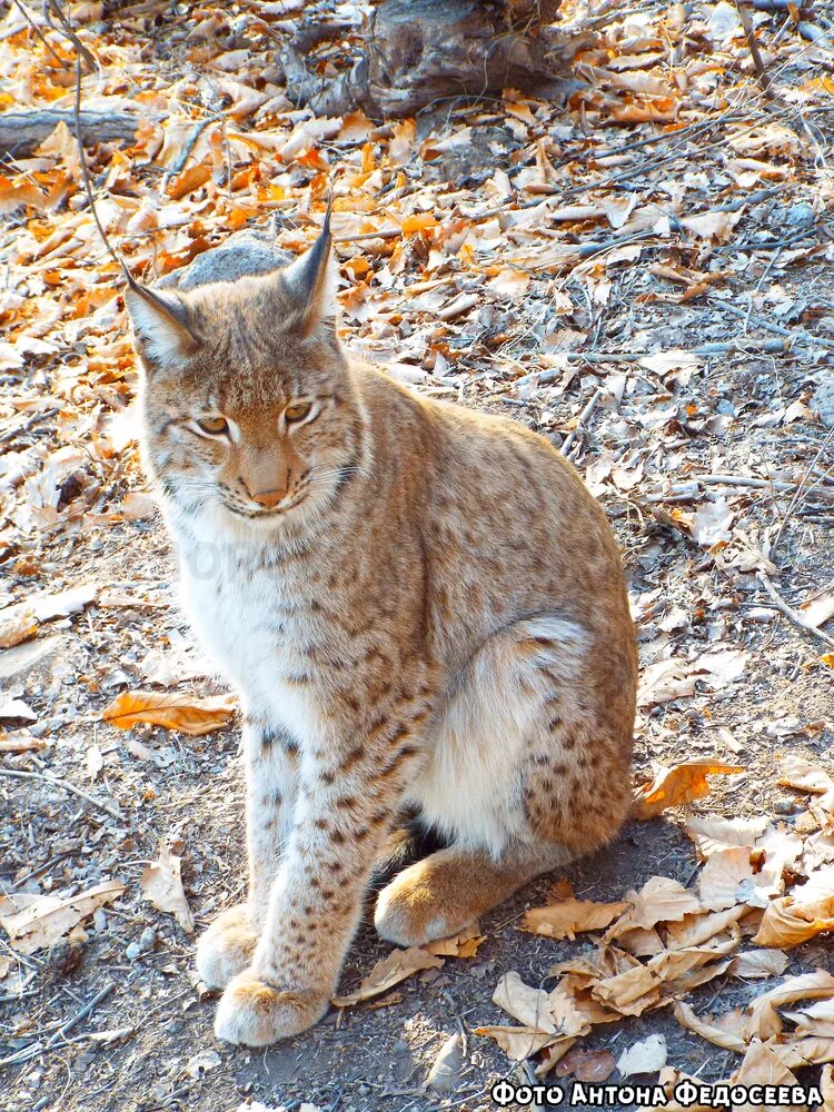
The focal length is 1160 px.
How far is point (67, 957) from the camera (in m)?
3.95
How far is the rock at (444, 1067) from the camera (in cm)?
338.3
